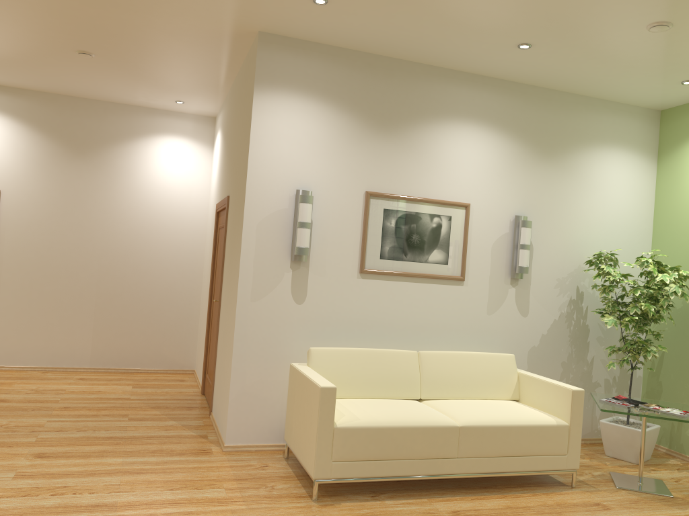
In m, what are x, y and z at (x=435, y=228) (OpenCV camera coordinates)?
(0.80, -0.26, 5.26)

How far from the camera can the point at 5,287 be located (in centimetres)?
705

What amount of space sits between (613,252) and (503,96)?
1901 millimetres

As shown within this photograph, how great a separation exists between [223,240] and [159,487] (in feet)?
8.73

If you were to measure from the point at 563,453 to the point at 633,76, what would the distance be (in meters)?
3.21

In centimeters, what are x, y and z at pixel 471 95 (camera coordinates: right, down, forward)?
(114, -146, 536)

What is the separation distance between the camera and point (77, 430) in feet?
16.2

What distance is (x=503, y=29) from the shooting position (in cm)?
438

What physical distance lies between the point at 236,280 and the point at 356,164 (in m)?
1.39

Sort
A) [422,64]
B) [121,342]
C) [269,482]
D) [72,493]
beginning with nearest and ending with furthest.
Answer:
1. [72,493]
2. [269,482]
3. [422,64]
4. [121,342]

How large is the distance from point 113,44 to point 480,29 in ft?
10.5

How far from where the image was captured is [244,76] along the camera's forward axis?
537cm

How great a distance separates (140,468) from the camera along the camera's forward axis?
13.7 feet

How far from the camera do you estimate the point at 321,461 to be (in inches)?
152

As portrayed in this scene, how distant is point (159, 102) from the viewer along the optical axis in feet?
23.8

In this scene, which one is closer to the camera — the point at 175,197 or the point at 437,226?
the point at 437,226

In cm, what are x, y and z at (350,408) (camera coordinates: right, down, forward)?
(5, 107, 425)

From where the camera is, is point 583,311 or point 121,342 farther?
point 121,342

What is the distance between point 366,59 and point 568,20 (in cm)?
164

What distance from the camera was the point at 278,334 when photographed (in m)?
4.83

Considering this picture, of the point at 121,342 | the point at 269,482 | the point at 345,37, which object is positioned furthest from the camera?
the point at 121,342

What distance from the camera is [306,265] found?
16.1 feet
